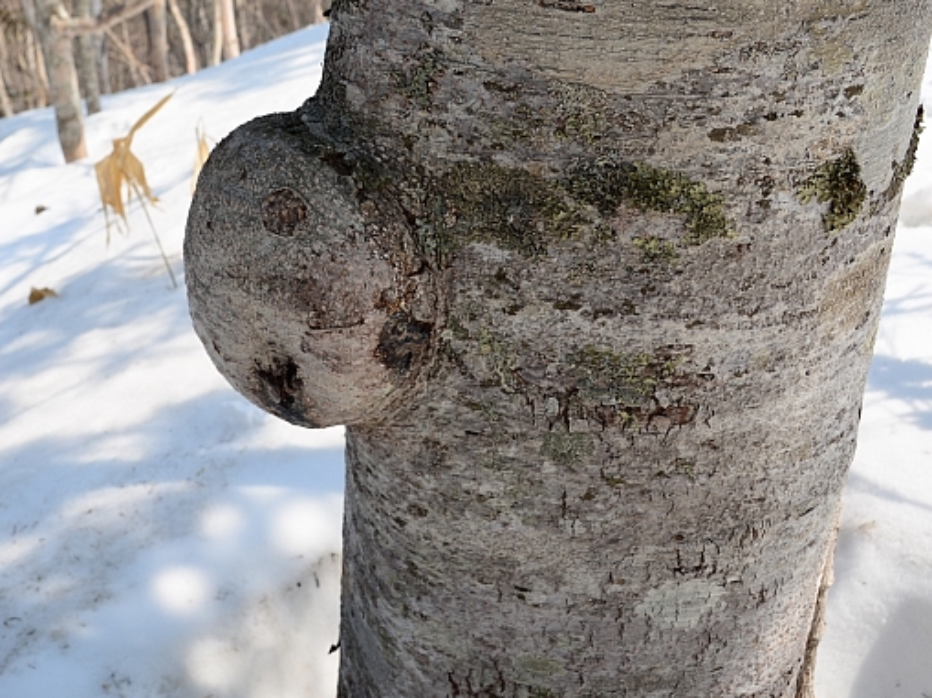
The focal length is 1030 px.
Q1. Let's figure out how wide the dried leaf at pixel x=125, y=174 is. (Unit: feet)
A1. 0.3 feet

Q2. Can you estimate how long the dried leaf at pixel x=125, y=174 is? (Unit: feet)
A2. 0.6 feet

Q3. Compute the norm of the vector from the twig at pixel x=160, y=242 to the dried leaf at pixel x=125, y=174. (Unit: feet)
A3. 0.3 feet

